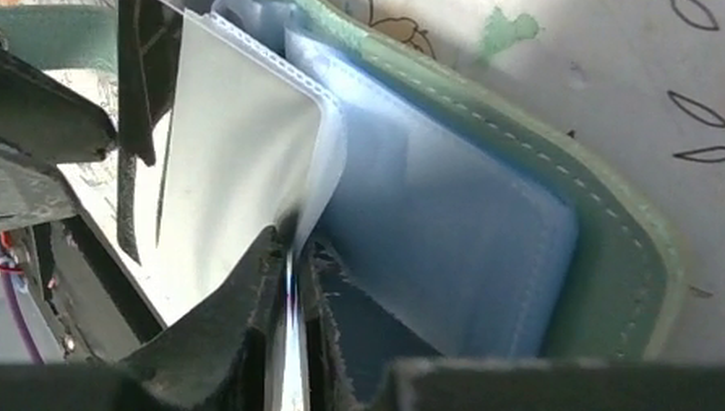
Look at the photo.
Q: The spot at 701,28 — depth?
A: I'd estimate 0.080 metres.
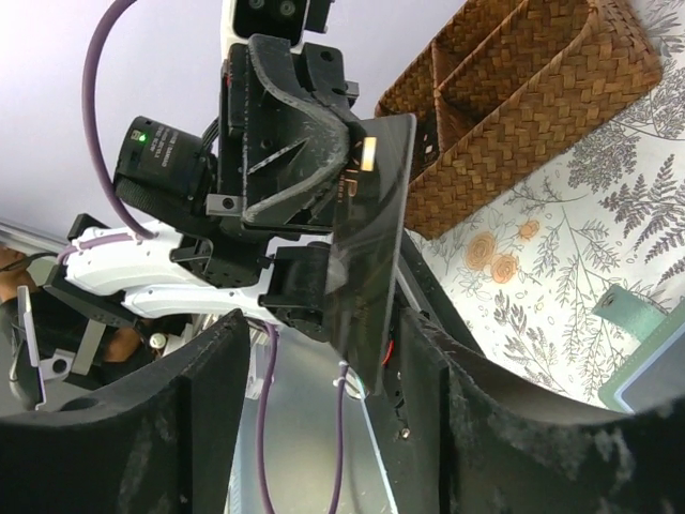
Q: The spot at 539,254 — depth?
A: I'd estimate 0.382 metres.
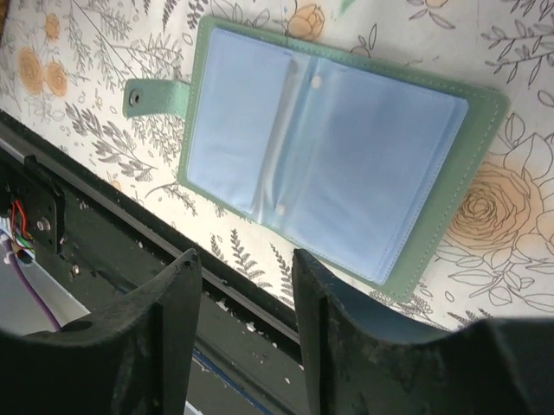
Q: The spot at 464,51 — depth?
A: I'd estimate 0.155 metres.
